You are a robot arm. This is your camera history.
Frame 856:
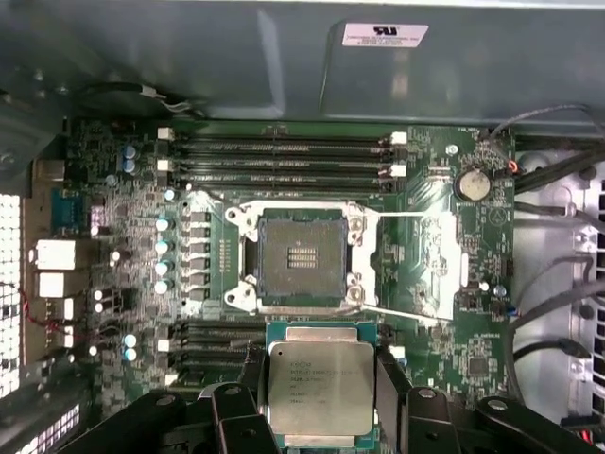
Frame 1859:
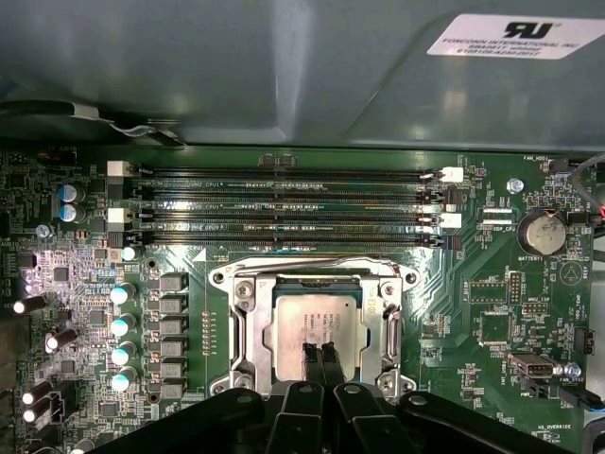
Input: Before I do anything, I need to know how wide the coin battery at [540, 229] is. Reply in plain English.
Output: Looks like 2.3 centimetres.
